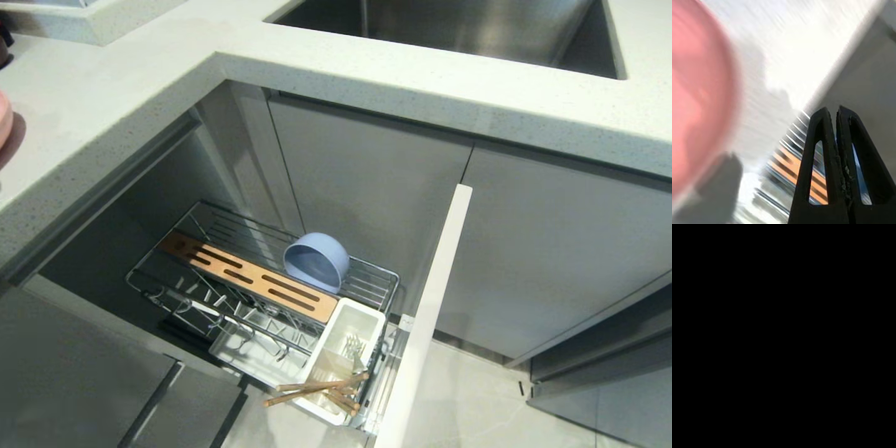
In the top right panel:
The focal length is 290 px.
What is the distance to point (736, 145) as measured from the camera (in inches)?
9.68

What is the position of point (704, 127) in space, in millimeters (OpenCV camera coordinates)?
(-66, 13, 242)

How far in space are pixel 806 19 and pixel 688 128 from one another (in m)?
0.16

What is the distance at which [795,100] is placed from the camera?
272 mm

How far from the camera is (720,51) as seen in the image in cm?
25.6

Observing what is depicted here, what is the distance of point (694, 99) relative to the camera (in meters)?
0.25

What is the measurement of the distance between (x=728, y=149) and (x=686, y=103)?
50 mm

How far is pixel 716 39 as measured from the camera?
0.26 meters

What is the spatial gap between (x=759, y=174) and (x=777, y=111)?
2.37 inches

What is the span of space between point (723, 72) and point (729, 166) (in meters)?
0.08

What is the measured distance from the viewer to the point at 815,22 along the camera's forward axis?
0.30 meters

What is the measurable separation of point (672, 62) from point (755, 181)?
0.397 feet

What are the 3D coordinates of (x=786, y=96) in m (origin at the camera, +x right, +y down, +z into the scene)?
(0.001, -0.014, 0.271)

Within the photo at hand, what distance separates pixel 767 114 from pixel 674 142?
0.08 metres

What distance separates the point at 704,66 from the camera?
0.839 feet

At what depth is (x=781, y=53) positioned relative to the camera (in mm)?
284

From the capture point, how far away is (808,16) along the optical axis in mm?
304

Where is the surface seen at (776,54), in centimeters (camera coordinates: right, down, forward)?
(-0.8, -5.5, 28.2)
